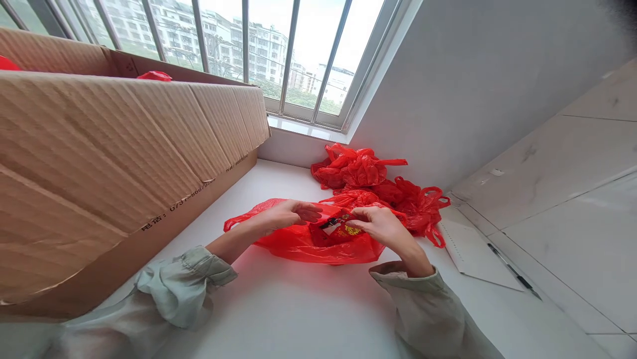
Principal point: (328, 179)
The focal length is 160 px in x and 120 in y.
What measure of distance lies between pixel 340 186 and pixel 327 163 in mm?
120

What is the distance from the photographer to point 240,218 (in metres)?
0.244

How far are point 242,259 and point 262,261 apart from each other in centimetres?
3.0

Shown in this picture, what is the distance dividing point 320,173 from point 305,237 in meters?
0.265

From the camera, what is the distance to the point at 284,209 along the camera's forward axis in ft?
0.819

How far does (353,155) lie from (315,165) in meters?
0.144

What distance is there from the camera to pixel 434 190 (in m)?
0.472

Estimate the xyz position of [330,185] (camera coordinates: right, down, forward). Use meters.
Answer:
(0.005, 0.027, 0.513)

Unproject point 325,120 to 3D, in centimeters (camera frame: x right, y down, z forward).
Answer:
(-1.3, -35.6, 72.4)

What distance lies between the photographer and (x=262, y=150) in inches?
22.54

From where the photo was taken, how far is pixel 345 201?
429 mm

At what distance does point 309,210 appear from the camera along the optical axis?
1.033ft

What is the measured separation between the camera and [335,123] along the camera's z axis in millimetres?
690

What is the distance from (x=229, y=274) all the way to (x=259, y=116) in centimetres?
39.0

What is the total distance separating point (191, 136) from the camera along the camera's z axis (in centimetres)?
19.3

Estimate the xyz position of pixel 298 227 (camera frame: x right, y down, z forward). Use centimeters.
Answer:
(-6.5, 13.9, 34.1)

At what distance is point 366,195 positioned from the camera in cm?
42.3
